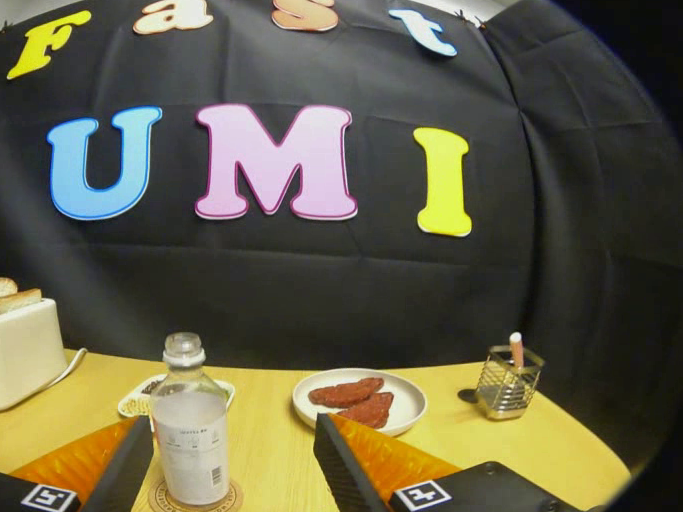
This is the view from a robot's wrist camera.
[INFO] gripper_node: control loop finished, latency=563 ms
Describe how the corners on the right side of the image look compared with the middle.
The right-hand corners are dark, while the middle is well lit.
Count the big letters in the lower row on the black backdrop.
Three letters.
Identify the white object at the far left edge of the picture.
It is a toaster with slices of bread sticking out of the top.
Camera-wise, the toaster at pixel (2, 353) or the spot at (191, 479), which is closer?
the spot at (191, 479)
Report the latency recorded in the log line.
The recorded latency is 563 ms.
